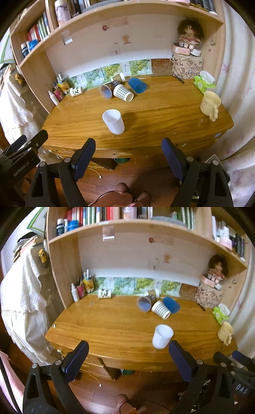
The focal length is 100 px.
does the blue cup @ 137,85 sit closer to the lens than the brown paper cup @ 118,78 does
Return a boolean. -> true
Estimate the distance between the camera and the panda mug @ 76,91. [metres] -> 0.600 meters from the camera.
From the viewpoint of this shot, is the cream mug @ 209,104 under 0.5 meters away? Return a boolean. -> true
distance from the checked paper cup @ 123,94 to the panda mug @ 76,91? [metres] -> Looks like 0.373 meters.
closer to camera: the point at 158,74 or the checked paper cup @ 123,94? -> The checked paper cup @ 123,94 is closer.
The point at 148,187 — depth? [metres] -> It's 0.745 meters away.
